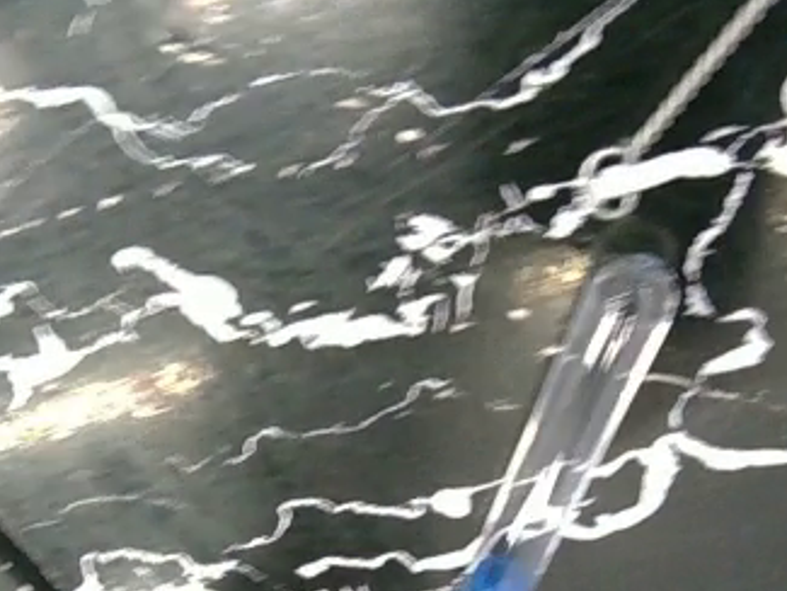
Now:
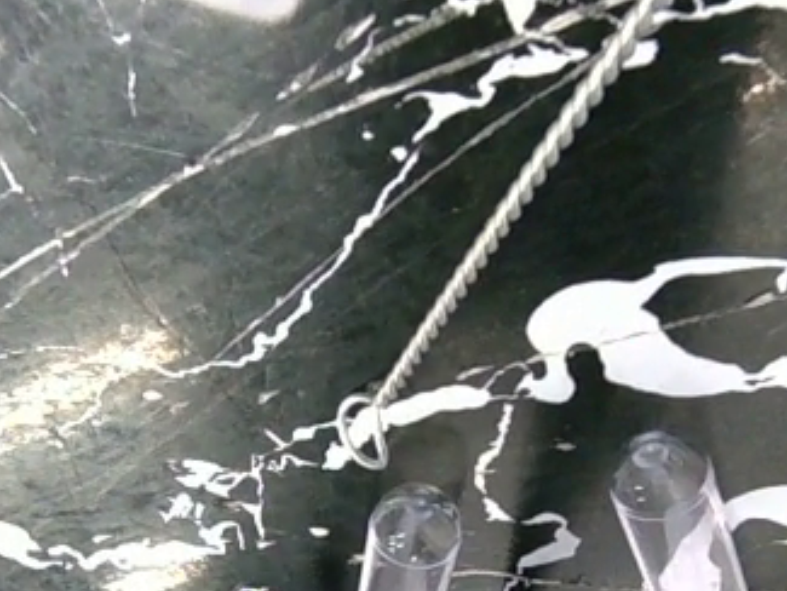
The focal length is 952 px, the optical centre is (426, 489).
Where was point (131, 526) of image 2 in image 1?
[338, 294]
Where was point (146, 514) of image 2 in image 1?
[356, 280]
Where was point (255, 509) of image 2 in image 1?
[465, 282]
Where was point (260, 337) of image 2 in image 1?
[532, 76]
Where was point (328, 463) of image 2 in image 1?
[552, 231]
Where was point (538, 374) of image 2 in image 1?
[782, 141]
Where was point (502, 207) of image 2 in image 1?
out of view
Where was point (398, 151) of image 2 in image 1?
out of view
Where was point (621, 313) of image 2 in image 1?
out of view
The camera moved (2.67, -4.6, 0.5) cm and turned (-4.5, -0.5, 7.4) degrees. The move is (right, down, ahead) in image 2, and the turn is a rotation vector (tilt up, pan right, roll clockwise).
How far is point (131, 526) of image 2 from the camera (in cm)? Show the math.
In image 1: (338, 294)
Lens distortion: small
Corrected for the turn = (338, 294) rotated by (4.5, 0.5, -7.4) degrees = (315, 228)
Disparity in y = 228 - 526 = -298 px
Pixels from centre = 228 - 489 = -261 px
Depth = (focal length · move down - pixels from centre · move ahead) / disparity = (952 · (-4.6) - (-261) · 0.5) / (-298) = (-4379.2 - (-130.5)) / (-298) = -4248.7 / (-298) = 14.3 cm
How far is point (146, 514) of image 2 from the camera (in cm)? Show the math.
In image 1: (356, 280)
Lens distortion: small
Corrected for the turn = (356, 280) rotated by (4.5, 0.5, -7.4) degrees = (331, 211)
Disparity in y = 211 - 514 = -303 px
Pixels from centre = 211 - 489 = -278 px
Depth = (focal length · move down - pixels from centre · move ahead) / disparity = (952 · (-4.6) - (-278) · 0.5) / (-303) = (-4379.2 - (-139)) / (-303) = -4240.2 / (-303) = 14.0 cm
